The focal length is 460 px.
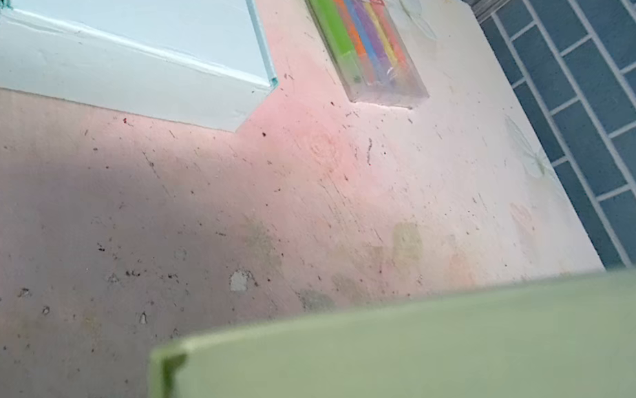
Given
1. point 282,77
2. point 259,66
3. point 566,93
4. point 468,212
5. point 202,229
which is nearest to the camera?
point 202,229

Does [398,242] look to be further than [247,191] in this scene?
Yes

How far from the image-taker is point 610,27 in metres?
0.750

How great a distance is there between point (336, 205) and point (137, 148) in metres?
0.151

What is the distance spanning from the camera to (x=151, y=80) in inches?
8.85

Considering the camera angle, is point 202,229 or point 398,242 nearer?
point 202,229

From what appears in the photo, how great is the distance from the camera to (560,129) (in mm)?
775

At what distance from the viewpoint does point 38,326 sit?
15.9 cm

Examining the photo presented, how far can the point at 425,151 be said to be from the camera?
0.472 meters

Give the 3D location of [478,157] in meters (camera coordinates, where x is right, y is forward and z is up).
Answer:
(0.152, 0.550, 0.038)

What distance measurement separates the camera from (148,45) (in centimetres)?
20.9

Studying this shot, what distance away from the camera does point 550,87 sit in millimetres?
788

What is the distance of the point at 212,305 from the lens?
0.225 meters

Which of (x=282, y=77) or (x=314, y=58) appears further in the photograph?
(x=314, y=58)

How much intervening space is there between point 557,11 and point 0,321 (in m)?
0.827

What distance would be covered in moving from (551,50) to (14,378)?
81.1 cm

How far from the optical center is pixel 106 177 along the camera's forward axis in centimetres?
21.0

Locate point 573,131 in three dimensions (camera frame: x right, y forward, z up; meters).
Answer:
(0.326, 0.763, 0.084)

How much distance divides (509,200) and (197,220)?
1.315 ft

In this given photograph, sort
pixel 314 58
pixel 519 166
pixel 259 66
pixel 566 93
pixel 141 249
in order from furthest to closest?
pixel 566 93 → pixel 519 166 → pixel 314 58 → pixel 259 66 → pixel 141 249

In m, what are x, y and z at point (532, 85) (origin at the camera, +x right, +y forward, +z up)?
(0.291, 0.803, 0.154)

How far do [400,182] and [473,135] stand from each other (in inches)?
7.57

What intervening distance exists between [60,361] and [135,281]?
1.88 inches
